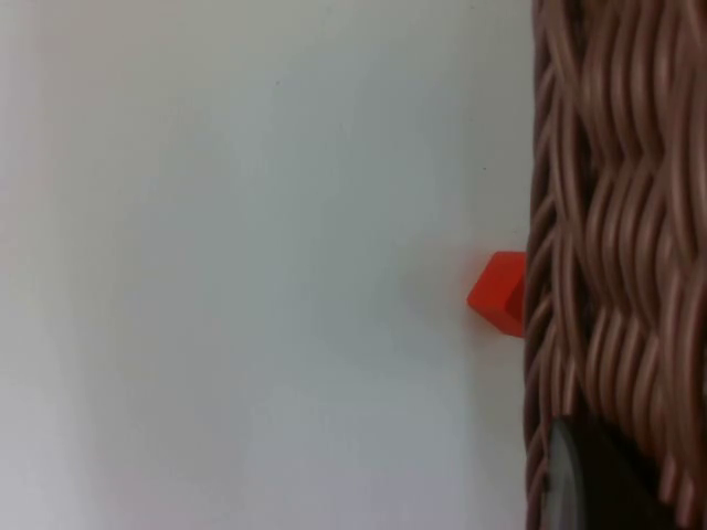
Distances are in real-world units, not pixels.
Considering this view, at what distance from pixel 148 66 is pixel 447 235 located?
0.482 ft

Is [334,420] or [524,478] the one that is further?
[524,478]

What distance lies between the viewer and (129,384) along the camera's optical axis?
0.26 meters

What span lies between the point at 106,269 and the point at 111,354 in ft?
0.11

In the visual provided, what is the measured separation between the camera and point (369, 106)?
0.30 meters

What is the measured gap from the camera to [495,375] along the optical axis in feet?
1.07

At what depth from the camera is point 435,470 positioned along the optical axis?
315mm

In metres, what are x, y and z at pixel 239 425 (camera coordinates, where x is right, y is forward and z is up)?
(-0.049, 0.279, -0.061)

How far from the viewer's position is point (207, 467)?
27.4cm

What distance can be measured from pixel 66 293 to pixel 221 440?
0.08m

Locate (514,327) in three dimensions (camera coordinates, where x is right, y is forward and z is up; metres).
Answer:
(0.071, 0.309, -0.023)

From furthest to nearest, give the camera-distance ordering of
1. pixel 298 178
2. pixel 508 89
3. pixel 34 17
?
pixel 508 89 > pixel 298 178 > pixel 34 17

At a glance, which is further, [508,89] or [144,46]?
[508,89]

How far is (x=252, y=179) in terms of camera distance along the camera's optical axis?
0.918 ft

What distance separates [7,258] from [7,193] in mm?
23

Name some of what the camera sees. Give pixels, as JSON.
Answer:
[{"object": "woven basket wall", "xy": [607, 222]}]

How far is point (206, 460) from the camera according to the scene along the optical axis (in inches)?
10.80

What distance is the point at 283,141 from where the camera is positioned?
285 millimetres
